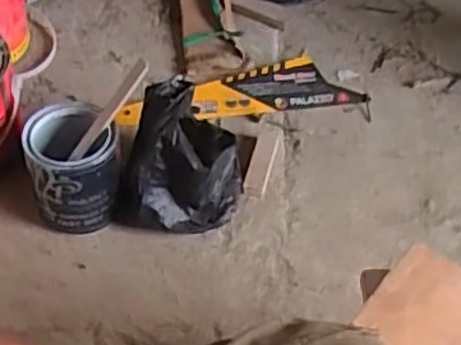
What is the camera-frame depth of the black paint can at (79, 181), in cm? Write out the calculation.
Opposite edges: (70, 101), (70, 233)
Actual span across the line of sight ≈ 15.8 cm
Span in pixels = 233 − 101 = 132 px
Focal length ≈ 730 px
Distance = focal length × actual span / span in pixels = 730 × 15.8 / 132 = 87.4 cm
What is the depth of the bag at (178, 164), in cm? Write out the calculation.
Opposite edges: (178, 75), (178, 233)
Actual span across the line of sight ≈ 19.4 cm
Span in pixels = 233 − 75 = 158 px
Distance = focal length × actual span / span in pixels = 730 × 19.4 / 158 = 89.6 cm
